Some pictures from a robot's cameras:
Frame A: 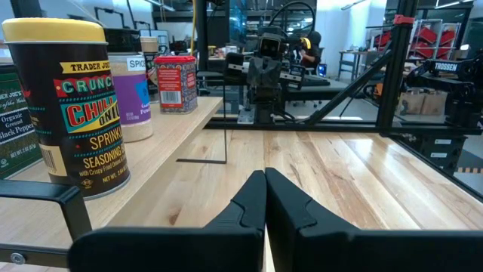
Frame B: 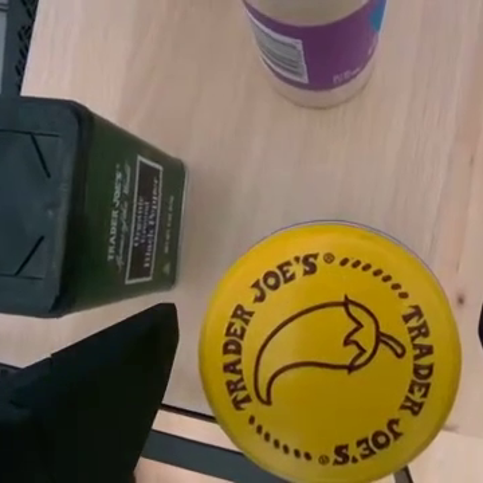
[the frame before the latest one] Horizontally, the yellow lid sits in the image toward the left.
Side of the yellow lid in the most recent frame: right.
